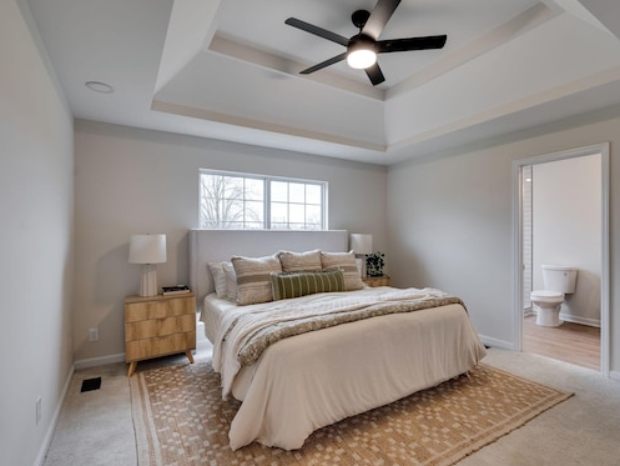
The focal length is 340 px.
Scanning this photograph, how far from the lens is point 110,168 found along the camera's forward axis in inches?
139

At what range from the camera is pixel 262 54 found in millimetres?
3144

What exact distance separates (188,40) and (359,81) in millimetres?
1831

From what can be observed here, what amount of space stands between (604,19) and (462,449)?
263 cm

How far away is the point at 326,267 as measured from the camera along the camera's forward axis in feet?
12.3

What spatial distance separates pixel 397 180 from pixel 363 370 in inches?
140

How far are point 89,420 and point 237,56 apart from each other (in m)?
3.08

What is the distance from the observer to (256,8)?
256 cm

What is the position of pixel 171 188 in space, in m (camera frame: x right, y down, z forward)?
(-1.53, -0.50, 3.82)

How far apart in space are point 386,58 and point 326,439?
3214mm

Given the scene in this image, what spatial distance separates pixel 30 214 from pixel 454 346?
310 cm

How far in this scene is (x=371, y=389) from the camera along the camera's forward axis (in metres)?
2.35

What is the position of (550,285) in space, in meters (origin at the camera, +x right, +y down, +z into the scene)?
(3.62, 0.79, 4.86)

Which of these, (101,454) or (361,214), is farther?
(361,214)

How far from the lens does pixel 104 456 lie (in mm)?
2019

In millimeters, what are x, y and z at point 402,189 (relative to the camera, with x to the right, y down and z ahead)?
(1441, -673, 5145)

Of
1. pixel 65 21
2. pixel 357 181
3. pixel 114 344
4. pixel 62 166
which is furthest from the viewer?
pixel 357 181

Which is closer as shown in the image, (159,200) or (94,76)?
(94,76)

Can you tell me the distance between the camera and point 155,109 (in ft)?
10.5

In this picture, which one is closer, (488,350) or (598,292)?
(488,350)

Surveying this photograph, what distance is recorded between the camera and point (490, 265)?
12.8 ft

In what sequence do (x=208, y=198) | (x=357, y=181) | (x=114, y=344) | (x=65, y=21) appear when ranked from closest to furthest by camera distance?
(x=65, y=21) < (x=114, y=344) < (x=208, y=198) < (x=357, y=181)

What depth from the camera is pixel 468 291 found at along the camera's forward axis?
4.16 m
